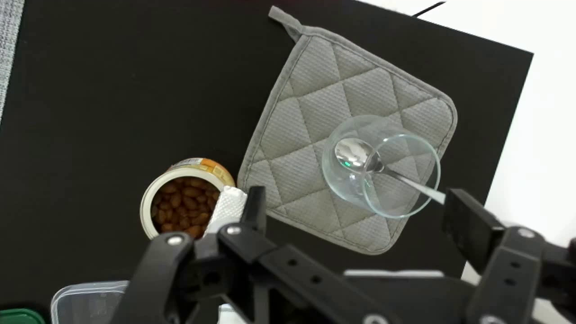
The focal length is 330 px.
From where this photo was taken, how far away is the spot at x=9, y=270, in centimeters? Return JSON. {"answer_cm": 35.5}
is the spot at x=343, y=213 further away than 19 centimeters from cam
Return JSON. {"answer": true}
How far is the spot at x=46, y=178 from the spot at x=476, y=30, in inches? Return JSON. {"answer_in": 19.3}
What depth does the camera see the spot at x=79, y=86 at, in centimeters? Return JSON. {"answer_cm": 32.9}
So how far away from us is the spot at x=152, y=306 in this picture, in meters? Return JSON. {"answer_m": 0.080}
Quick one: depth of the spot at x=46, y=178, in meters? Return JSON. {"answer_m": 0.342}
